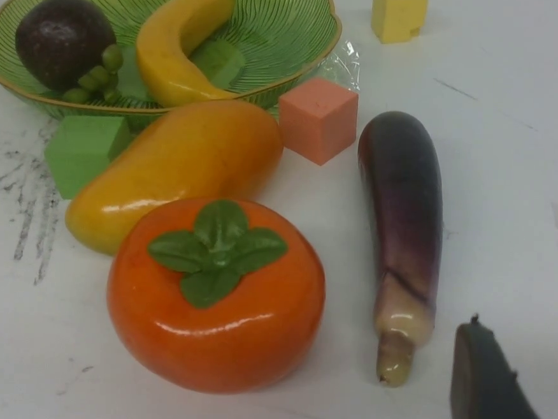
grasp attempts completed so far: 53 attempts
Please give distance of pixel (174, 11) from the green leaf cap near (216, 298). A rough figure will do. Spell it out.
twelve inches
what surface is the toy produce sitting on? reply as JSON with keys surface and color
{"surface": "scuffed tabletop", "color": "white"}
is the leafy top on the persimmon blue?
no, it's green
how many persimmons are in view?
just one
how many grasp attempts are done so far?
53 attempts
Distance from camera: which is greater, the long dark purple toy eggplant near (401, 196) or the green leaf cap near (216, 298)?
the long dark purple toy eggplant
